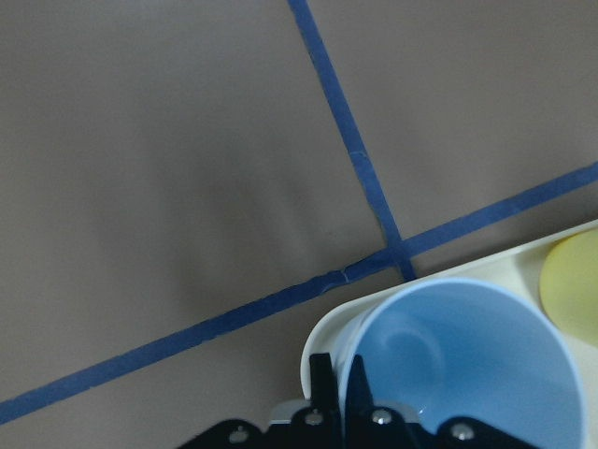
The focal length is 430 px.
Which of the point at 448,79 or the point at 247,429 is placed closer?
the point at 247,429

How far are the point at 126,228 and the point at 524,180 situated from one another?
0.217 meters

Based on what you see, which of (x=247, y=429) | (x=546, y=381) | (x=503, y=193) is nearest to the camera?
(x=247, y=429)

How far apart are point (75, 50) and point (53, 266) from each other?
0.111m

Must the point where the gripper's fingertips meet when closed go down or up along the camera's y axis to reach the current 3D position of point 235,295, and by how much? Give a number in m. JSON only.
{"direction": "up", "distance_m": 0.022}

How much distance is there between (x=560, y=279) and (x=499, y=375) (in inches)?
2.53

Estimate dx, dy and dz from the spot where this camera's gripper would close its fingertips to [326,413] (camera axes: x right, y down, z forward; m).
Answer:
(-0.006, -0.007, -0.044)

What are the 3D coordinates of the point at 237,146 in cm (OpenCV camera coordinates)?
(-3.4, -4.2, 23.0)

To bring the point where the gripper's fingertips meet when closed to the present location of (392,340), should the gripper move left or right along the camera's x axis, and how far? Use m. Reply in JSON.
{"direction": "right", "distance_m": 0.032}

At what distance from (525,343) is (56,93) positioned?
0.247 meters

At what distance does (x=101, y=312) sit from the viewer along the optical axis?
217mm

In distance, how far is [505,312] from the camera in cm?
16.9

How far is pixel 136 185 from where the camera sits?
0.732 ft

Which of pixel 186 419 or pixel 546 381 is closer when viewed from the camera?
pixel 546 381

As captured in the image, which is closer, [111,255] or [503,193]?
[111,255]

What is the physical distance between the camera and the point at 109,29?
0.745 ft

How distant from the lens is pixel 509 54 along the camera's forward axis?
9.77 inches

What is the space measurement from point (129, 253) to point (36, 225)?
47 millimetres

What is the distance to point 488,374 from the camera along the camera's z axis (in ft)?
0.597

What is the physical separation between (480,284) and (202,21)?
192mm

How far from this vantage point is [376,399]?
181 mm

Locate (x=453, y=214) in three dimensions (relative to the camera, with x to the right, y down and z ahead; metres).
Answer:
(0.083, -0.006, 0.238)

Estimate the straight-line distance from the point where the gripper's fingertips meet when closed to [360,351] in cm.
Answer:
5.5

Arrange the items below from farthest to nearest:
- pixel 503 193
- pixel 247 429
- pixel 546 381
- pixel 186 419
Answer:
1. pixel 503 193
2. pixel 186 419
3. pixel 546 381
4. pixel 247 429

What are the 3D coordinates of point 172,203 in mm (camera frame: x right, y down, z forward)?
(-67, -12, 224)

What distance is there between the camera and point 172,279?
22.1cm

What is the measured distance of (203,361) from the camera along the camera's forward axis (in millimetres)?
219
